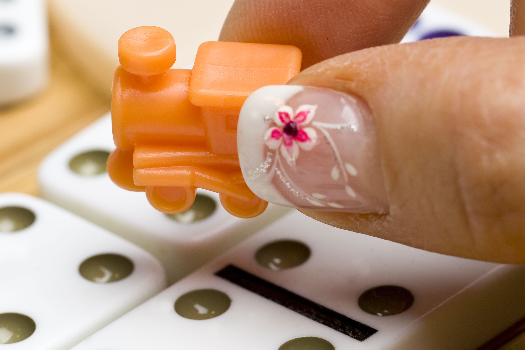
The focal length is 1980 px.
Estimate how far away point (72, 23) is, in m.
0.281
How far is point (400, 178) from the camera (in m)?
0.194
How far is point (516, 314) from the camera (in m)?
0.224
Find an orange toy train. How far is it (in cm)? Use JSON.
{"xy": [188, 116], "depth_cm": 21.2}
